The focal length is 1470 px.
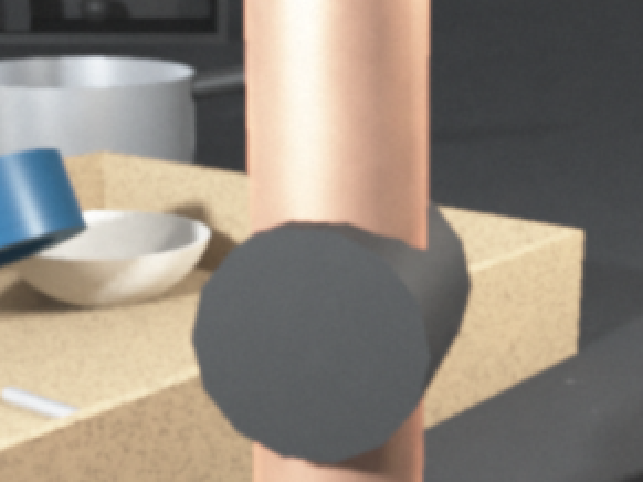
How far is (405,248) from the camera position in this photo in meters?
0.450

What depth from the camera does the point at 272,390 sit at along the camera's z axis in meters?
0.449

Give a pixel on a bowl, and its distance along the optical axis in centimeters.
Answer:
[118, 275], 91.5 centimeters

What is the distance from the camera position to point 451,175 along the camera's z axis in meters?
1.399

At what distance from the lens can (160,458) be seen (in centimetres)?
59.2

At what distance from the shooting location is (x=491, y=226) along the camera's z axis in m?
0.888

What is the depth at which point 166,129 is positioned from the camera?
1.179 metres
